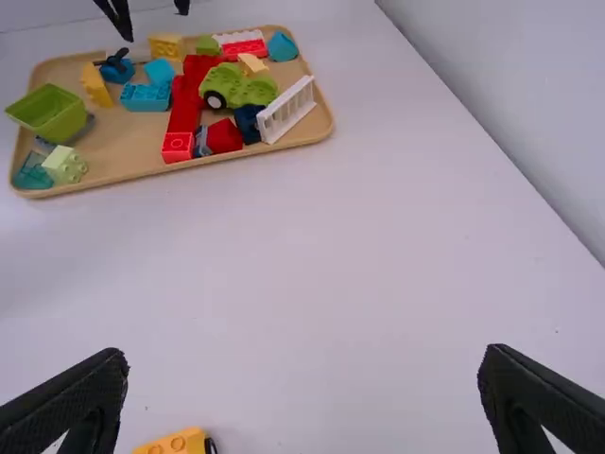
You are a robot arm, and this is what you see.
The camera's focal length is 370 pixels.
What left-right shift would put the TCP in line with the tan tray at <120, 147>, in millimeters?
Left by 225 millimeters.
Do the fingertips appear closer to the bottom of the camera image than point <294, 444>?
No.
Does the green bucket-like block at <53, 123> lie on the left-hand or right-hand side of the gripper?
Left.
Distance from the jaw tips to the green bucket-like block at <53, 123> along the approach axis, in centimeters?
About 34.7 centimeters.
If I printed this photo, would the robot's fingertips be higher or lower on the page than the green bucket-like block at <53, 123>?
Lower.
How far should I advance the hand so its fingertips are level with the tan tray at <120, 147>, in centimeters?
About 37.7 centimeters.
